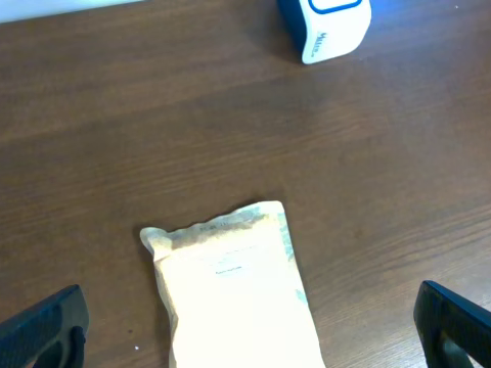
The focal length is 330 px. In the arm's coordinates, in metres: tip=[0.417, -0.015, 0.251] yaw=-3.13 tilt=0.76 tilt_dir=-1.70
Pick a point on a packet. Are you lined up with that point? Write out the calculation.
Packet: at (226, 270)
Where the gripper would land, going straight down: (219, 289)
Gap right in the picture ~ 0.007 m
Gap up in the picture ~ 0.018 m
Picture right, in the arm's axes = (cos(yaw), sin(yaw)) = (cos(-3.13), sin(-3.13)) = (-1.000, -0.012)
Picture up, in the arm's axes = (-sin(yaw), cos(yaw)) = (0.012, -1.000)
Move = gap right * picture right + gap up * picture up = 0.007 * (-1.000, -0.012) + 0.018 * (0.012, -1.000) = (-0.007, -0.018) m
Goal = tip + move = (0.417, -0.015) + (-0.007, -0.018) = (0.410, -0.033) m
Length of the move = sqrt((-0.007)**2 + (-0.018)**2) = 0.019 m
Lined up (within 0.02 m)? 0.019 < 0.02, so yes
